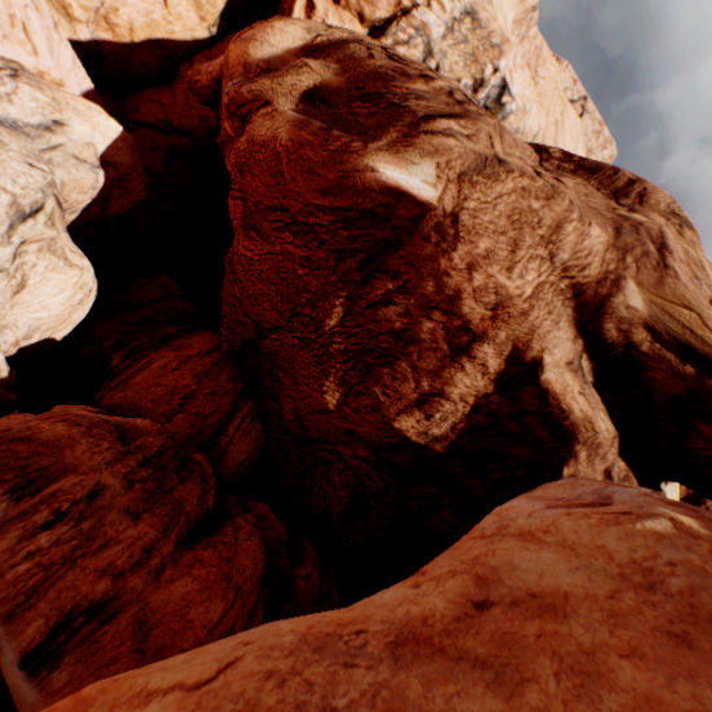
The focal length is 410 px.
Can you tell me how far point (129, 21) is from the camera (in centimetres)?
2141

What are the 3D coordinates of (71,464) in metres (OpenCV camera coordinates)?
(-4.94, 1.88, 7.02)

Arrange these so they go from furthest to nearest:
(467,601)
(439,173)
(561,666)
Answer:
(439,173)
(467,601)
(561,666)

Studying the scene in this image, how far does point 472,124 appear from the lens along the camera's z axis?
11.4 m

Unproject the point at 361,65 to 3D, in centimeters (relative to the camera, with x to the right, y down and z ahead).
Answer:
(18, -963, 1350)

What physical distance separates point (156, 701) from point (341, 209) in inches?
370

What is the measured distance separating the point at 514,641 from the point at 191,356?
1400 centimetres

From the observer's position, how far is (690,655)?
421 centimetres

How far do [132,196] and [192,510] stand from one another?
11.2m

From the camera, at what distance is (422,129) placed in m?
10.1

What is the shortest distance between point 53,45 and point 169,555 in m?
16.9

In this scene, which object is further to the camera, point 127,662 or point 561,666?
point 127,662

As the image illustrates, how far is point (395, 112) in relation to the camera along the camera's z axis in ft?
34.9

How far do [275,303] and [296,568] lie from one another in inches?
271

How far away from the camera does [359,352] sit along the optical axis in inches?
422

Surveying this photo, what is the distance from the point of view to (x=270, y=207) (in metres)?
11.2

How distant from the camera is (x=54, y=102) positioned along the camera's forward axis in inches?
409

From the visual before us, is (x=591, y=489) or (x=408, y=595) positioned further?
(x=591, y=489)

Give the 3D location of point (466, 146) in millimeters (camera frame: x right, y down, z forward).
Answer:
(2898, -5547, 10917)

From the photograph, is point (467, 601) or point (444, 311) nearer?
point (467, 601)

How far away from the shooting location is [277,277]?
1123 cm

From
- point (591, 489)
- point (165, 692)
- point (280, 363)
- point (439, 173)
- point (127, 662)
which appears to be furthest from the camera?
point (280, 363)

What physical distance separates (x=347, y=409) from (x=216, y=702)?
823 centimetres
